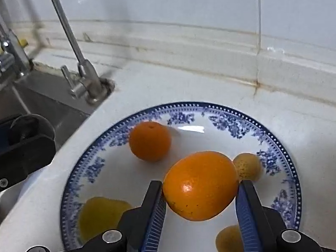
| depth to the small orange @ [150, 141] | 237 millimetres. |
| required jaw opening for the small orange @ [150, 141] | 42 millimetres. |
